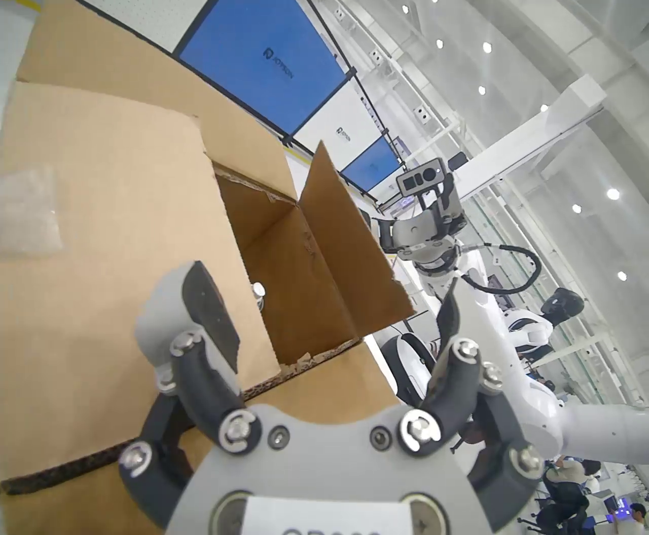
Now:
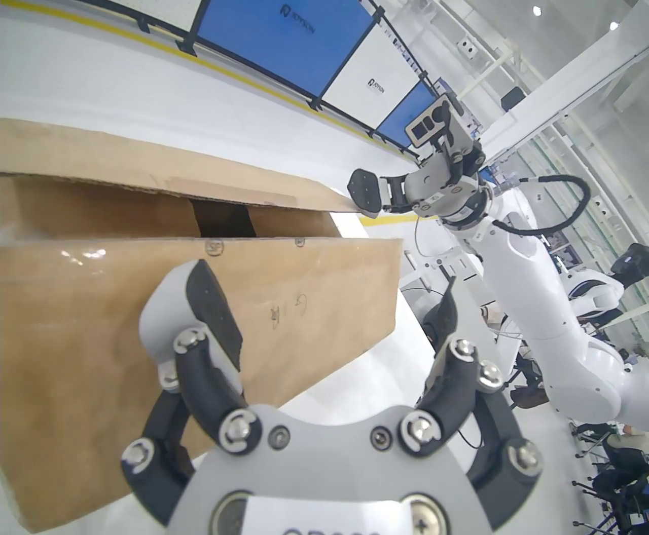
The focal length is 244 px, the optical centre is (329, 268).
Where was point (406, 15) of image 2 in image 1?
[372, 78]
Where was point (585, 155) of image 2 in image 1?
[516, 214]
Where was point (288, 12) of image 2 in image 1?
[271, 56]
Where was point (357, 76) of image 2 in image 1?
[327, 122]
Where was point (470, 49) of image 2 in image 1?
[424, 116]
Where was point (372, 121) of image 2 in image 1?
[338, 164]
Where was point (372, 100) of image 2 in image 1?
[339, 146]
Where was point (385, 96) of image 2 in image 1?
[351, 144]
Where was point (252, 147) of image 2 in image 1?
hidden
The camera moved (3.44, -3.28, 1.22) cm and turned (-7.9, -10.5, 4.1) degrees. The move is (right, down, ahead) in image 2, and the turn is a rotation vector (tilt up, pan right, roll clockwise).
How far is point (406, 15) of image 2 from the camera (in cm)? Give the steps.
Match in image 1: (372, 78)
Lens distortion: too large to triangulate
Depth: about 434.9 cm
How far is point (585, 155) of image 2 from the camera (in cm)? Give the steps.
Match in image 1: (516, 214)
Lens distortion: too large to triangulate
Depth: about 507.3 cm
